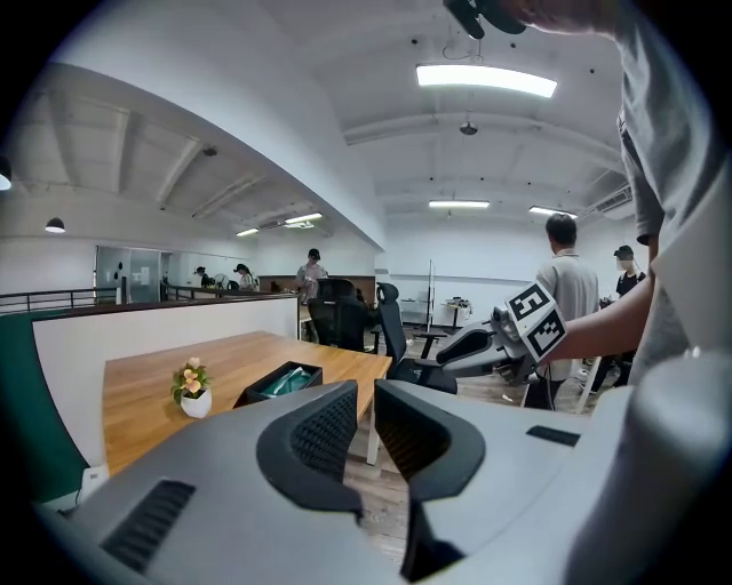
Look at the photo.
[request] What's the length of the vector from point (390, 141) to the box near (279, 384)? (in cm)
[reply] 330.9 cm
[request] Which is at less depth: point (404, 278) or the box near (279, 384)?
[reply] the box near (279, 384)
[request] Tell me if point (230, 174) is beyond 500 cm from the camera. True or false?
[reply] false
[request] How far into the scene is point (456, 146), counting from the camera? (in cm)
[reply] 210.7 cm
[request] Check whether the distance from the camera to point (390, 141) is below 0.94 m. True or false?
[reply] false
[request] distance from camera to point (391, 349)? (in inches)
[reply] 46.9 in
